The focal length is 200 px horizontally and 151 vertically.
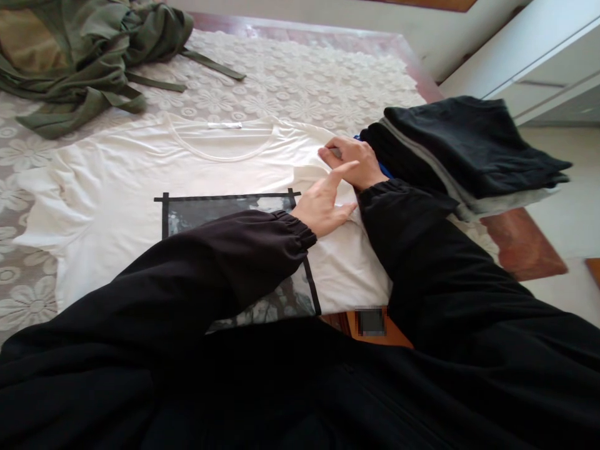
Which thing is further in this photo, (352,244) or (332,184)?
(352,244)

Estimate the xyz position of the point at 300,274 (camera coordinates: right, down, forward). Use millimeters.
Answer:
(-1, 101, 307)

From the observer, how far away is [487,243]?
45.0cm

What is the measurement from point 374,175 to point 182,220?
0.338 meters

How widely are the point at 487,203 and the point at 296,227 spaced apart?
0.303 metres

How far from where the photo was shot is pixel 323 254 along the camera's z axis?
0.323m

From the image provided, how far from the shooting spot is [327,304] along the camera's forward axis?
0.989ft

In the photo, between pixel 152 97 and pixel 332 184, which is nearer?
pixel 332 184

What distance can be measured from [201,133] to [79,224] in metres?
0.285

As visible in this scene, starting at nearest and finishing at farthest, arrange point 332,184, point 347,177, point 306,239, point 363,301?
point 306,239, point 332,184, point 363,301, point 347,177

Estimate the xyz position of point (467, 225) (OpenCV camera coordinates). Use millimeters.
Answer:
(317, 1, 445)

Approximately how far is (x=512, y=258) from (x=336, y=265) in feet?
1.234

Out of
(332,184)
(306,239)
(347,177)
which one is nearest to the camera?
(306,239)

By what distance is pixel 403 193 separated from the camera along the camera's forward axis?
324mm

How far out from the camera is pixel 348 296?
1.034ft

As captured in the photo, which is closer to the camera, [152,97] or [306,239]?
[306,239]

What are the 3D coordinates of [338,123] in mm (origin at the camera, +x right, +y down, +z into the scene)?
(81, -298, 455)

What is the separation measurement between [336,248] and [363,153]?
0.219m

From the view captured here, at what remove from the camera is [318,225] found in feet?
0.869

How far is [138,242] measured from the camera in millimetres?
249

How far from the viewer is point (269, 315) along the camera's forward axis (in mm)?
271

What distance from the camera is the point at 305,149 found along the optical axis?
15.49 inches

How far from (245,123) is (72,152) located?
0.302m
